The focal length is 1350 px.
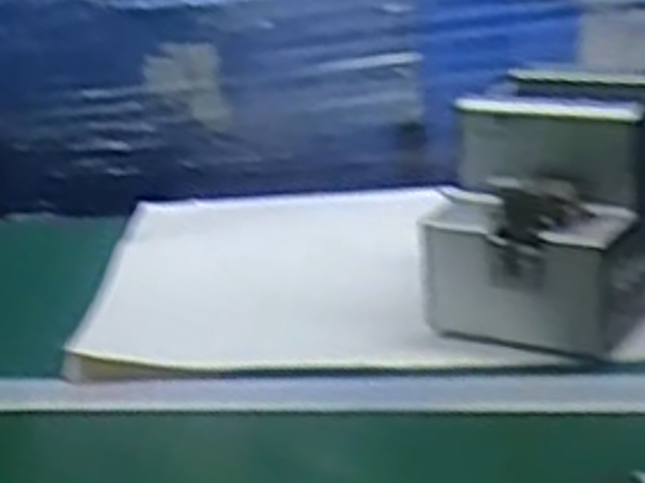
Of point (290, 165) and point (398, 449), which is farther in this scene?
point (398, 449)

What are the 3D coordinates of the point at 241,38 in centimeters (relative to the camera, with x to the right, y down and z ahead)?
(-7.4, -18.6, 123.4)

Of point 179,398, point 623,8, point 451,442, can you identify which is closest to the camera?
point 179,398

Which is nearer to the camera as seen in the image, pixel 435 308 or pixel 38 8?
pixel 435 308

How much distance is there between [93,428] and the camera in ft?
4.55

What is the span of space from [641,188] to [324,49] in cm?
43.7

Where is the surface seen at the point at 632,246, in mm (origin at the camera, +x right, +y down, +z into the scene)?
(200, 3, 881)

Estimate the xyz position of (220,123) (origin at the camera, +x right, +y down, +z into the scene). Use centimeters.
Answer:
(-9.6, -11.1, 126.7)

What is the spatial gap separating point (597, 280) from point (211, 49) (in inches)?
20.94

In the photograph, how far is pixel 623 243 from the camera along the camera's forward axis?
2.836 ft

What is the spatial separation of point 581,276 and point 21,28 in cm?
63.0

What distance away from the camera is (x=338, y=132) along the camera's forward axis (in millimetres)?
1244

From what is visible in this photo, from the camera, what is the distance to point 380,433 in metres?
1.39

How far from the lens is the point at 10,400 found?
2.700 feet

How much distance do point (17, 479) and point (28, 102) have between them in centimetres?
40.9

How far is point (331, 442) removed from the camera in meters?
1.40

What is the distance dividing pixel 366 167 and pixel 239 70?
148 millimetres

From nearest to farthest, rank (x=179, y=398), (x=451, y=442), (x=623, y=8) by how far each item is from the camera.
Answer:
(x=179, y=398), (x=623, y=8), (x=451, y=442)

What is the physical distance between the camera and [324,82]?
1.24 metres

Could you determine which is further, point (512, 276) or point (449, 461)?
point (449, 461)

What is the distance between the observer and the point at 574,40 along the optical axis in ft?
3.96

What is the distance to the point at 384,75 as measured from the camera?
1.21m

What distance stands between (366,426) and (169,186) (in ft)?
1.06
